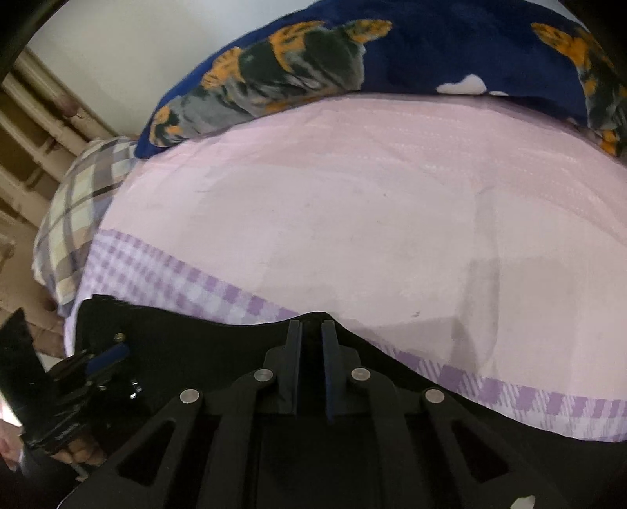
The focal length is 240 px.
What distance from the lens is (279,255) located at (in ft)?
0.55

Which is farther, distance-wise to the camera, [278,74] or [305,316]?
[278,74]

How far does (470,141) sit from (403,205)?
0.286 ft

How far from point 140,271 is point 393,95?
1.094ft

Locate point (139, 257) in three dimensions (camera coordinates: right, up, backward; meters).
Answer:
(-0.218, 0.005, -0.244)

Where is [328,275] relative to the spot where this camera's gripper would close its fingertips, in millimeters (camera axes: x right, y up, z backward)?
(7, 29, -19)

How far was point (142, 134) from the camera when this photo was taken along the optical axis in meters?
0.35

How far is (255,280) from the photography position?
16.7cm

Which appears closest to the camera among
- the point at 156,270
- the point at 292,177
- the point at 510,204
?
the point at 510,204

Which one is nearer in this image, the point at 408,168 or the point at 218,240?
the point at 408,168

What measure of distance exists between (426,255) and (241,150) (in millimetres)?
219

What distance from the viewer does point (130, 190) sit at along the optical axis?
1.159 ft

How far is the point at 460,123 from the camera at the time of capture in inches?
5.90

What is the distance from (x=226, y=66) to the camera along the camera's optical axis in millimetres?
201

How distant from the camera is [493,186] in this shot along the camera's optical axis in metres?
0.13

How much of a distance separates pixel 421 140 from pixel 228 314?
0.649 ft

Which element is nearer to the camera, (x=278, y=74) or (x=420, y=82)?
(x=420, y=82)

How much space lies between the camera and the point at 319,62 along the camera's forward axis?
17.1 centimetres

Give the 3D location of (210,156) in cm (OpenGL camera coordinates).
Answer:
(-13.1, 13.3, -26.3)

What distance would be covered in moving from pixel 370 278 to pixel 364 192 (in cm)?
6.3

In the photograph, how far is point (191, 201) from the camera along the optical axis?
24.0 centimetres

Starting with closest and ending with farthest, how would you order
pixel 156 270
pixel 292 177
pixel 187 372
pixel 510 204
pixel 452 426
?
pixel 452 426 → pixel 510 204 → pixel 187 372 → pixel 292 177 → pixel 156 270

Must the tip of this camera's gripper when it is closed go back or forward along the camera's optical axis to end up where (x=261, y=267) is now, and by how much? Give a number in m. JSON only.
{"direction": "forward", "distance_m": 0.040}

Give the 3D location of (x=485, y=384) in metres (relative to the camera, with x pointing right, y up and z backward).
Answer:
(0.089, -0.064, -0.090)

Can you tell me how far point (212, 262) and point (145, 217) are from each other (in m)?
0.19

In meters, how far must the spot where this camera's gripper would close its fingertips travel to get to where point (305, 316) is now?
0.01

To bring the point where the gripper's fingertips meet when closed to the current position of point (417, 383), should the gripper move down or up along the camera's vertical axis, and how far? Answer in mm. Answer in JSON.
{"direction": "down", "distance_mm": 22}
